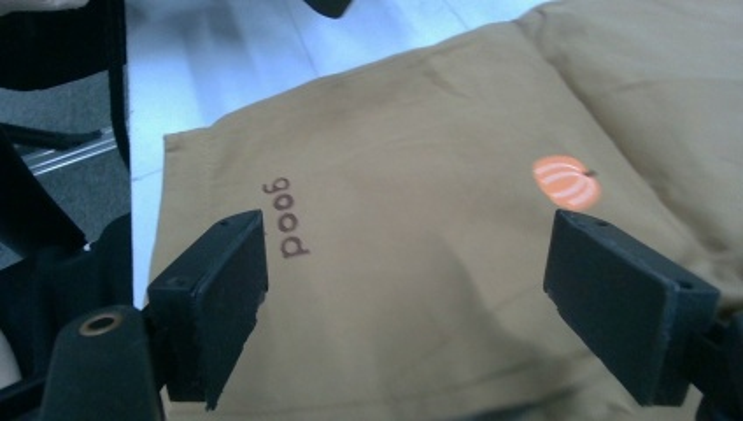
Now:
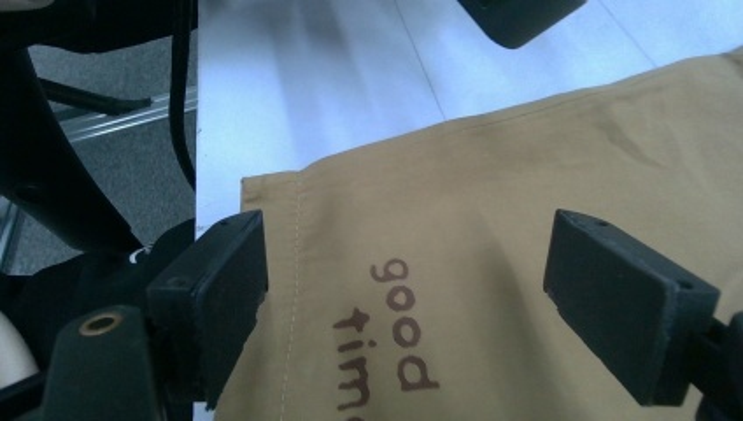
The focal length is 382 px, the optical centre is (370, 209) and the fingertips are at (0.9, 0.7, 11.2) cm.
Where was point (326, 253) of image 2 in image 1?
[231, 181]
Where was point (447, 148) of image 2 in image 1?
[317, 98]
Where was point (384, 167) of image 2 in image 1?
[270, 115]
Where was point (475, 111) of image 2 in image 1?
[337, 69]
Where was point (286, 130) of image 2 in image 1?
[197, 100]
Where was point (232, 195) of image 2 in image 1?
[158, 153]
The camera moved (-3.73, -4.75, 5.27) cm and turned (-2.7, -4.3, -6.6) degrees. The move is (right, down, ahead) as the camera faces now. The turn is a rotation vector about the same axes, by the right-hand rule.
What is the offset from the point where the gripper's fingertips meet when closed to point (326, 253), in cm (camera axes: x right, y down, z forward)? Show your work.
Match in image 1: (231, 181)
Lens distortion: small
With the camera's turn undone = (231, 181) rotated by (2.7, 4.3, 6.6) degrees = (267, 150)
Disparity in y = 150 - 253 = -103 px
Pixels from centre = 150 - 209 = -59 px
Depth = (focal length × move down - pixels from centre × move ahead) / disparity = (382 × (-4.75) - (-59) × 5.27) / (-103) = (-1814.5 - (-310.93)) / (-103) = -1503.57 / (-103) = 14.6 cm
Right of the camera = (x - centre x) × depth / focal length = (326 - 370) × 14.6 / 382 = -1.7 cm
Down from the camera = (y - centre y) × depth / focal length = (253 - 209) × 14.6 / 382 = 1.7 cm
Offset = (right, down, depth) - fingertips = (-1.7, 1.7, 14.6) - (0.9, 0.7, 11.2) = (-2.6, 1.0, 3.4) cm
Between the fingers? no
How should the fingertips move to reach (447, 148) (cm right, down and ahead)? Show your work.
Match in image 1: (317, 98)
Lens distortion: small
With the camera's turn undone = (317, 98) rotated by (2.7, 4.3, 6.6) degrees = (360, 75)
Disparity in x = 360 - 447 = -87 px
Pixels from centre = 360 - 370 = -10 px
Depth = (focal length × move right - pixels from centre × move ahead) / disparity = (382 × (-3.73) - (-10) × 5.27) / (-87) = (-1424.86 - (-52.7)) / (-87) = -1372.16 / (-87) = 15.8 cm
Right of the camera = (x - centre x) × depth / focal length = (447 - 370) × 15.8 / 382 = 3.2 cm
Down from the camera = (y - centre y) × depth / focal length = (148 - 209) × 15.8 / 382 = -2.5 cm
Offset = (right, down, depth) - fingertips = (3.2, -2.5, 15.8) - (0.9, 0.7, 11.2) = (2.3, -3.2, 4.6) cm
Between the fingers? no
